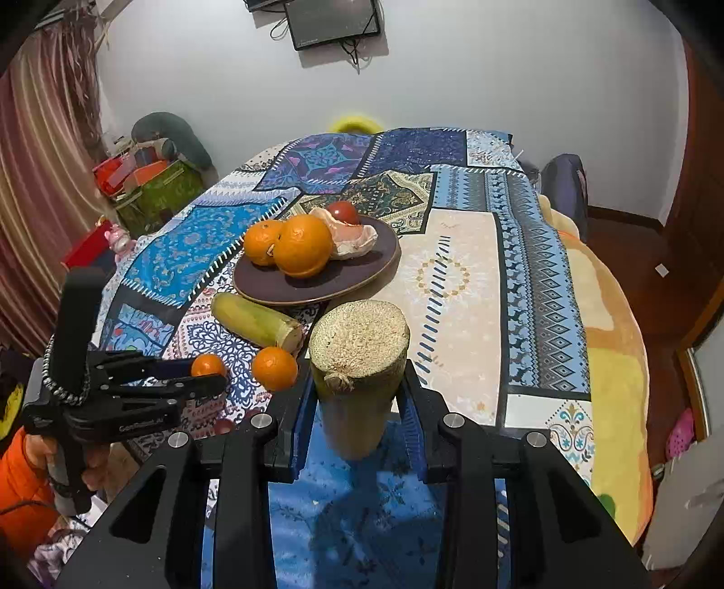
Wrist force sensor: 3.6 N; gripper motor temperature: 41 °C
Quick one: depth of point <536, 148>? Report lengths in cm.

102.7 centimeters

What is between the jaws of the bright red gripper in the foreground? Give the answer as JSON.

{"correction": "The gripper in the foreground is black, not bright red.", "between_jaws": "a thick, pale object with a rough, flat top"}

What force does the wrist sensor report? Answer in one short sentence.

The wrist sensor reports a force of 3.6 N.

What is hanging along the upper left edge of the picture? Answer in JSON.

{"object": "curtain"}

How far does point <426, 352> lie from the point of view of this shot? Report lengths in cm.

22.1 centimeters

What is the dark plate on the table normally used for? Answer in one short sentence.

It is normally used for holding or serving food.

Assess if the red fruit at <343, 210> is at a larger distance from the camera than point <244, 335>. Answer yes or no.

yes

